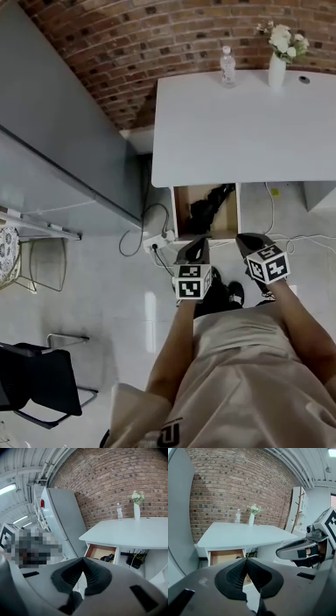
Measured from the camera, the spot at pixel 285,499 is 121.7 cm away.
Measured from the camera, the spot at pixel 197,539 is 64.2 cm away.
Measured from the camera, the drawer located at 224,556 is 46.4 cm away.
